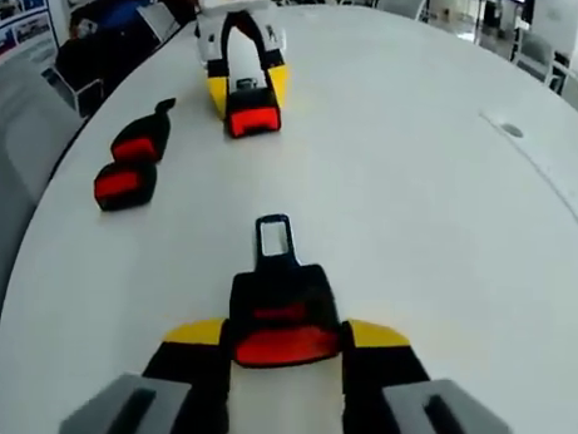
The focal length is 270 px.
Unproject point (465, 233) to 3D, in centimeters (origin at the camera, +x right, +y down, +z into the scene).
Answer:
(12.6, 1.3, 15.9)

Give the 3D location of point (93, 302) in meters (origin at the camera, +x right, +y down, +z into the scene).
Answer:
(-0.131, 0.060, 0.136)

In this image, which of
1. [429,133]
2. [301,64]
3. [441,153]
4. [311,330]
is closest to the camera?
[311,330]

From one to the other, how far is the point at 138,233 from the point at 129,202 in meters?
0.029

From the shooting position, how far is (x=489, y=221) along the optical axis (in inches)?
6.42

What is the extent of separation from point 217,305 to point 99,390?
3.78 inches

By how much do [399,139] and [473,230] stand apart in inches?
4.48

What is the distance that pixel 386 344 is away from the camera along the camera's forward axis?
0.083 metres

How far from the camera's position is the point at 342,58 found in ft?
1.326

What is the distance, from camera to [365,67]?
0.372 metres

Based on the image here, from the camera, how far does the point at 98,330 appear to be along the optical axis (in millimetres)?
125

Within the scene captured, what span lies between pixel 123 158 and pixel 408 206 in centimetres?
24.6

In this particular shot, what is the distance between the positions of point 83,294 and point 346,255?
184mm

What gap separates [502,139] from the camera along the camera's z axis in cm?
23.4

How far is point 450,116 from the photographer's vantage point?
265 mm

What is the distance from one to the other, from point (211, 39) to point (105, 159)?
0.180 meters

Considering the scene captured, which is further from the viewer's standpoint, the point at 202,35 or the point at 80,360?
the point at 202,35

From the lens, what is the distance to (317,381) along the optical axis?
111mm

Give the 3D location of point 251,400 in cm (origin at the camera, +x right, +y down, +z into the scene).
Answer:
(-1.7, 9.0, 10.5)

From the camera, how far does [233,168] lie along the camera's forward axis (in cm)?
21.4

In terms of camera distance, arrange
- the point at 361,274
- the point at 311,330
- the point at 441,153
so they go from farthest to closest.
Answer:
the point at 441,153 > the point at 361,274 > the point at 311,330

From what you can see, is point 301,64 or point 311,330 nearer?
point 311,330

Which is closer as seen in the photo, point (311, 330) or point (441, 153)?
point (311, 330)
